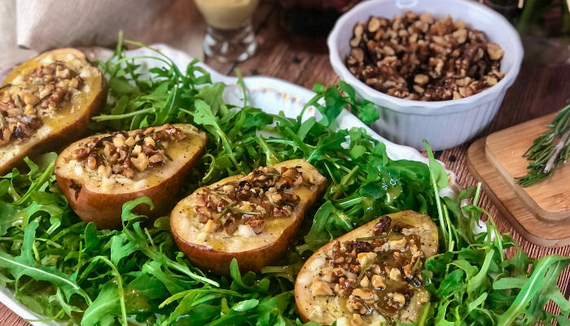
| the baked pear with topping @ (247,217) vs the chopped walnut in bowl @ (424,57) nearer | the baked pear with topping |
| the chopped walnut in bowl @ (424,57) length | 86mm |
